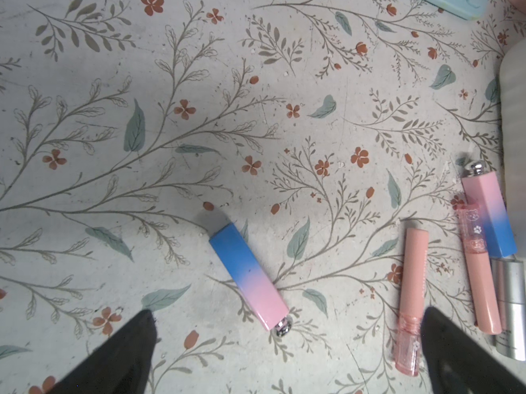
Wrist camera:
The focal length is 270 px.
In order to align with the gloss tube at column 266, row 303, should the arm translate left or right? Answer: left
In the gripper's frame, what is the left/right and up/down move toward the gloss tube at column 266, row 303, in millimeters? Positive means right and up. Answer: -13, -64
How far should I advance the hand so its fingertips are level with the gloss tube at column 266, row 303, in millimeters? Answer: 57
